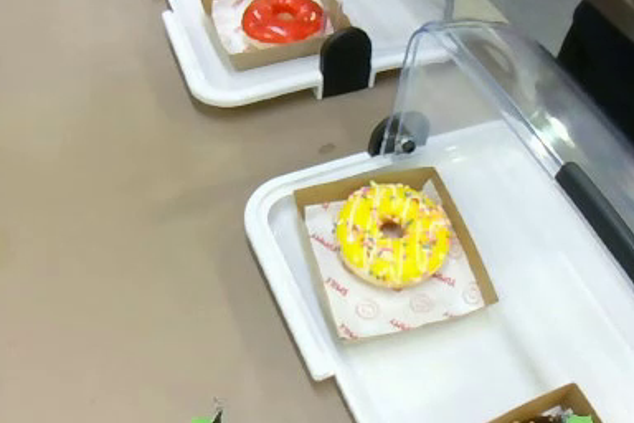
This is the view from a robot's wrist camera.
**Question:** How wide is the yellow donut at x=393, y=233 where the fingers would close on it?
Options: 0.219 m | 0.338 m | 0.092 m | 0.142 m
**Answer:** 0.092 m

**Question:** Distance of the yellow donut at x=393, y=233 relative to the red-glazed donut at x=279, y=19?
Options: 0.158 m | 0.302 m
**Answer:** 0.302 m

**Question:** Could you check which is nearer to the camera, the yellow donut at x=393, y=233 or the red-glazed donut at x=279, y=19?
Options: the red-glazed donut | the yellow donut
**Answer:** the yellow donut

